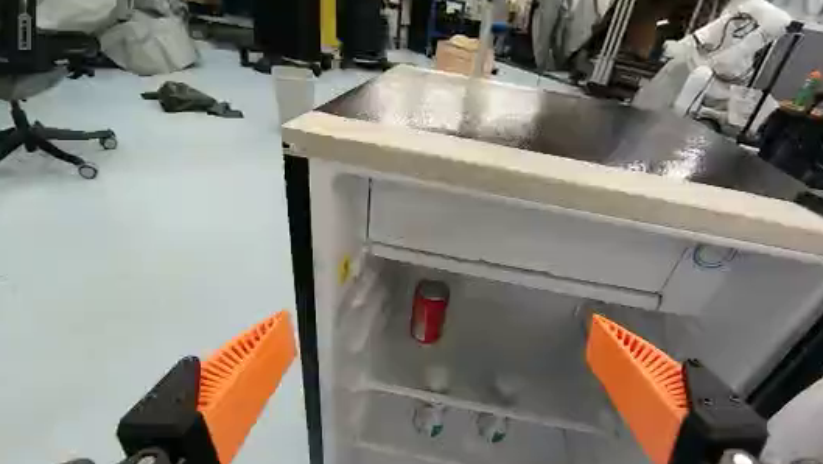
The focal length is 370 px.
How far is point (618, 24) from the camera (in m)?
4.627
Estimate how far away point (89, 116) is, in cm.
226.9
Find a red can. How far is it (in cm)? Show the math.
Pixel: (428, 310)
Edges: (423, 343), (434, 280)
Size in the image = √((434 - 423)² + (343 - 280)²) = 64 px
True size ≈ 10.8 cm
Distance from the camera = focal length · true size / size in the image = 370 · 10.8 / 64 = 62.4 cm
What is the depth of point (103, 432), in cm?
78.5
